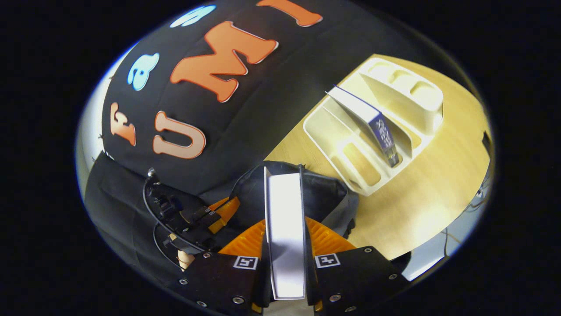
1. From where this photo was taken, how far away is the shelf at (333,145)?
47.2 centimetres.
2. Which is closer to where the photo was taken from, the point at (331,74) or the book at (285,228)?
The book at (285,228).
3. From this vantage point, how far off is the point at (242,87)?
51.1 centimetres.
4. Which is the far one, the point at (200,150) or the point at (275,184)?
The point at (200,150).
5. how far away is the point at (276,263) from the camera in this shot
9.2 centimetres.
6. Quick one: depth of the point at (315,252)?
7.5 centimetres.
7. What's the camera depth reading for the point at (332,69)?
52.2 centimetres.
